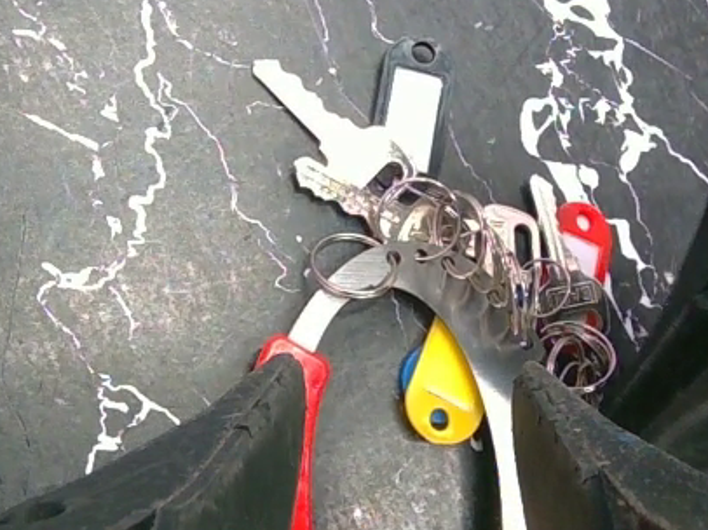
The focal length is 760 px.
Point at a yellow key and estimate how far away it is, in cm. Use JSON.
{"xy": [443, 400], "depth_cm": 20.0}
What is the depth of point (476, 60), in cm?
23.5
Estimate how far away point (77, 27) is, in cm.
18.6
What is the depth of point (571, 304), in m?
0.21
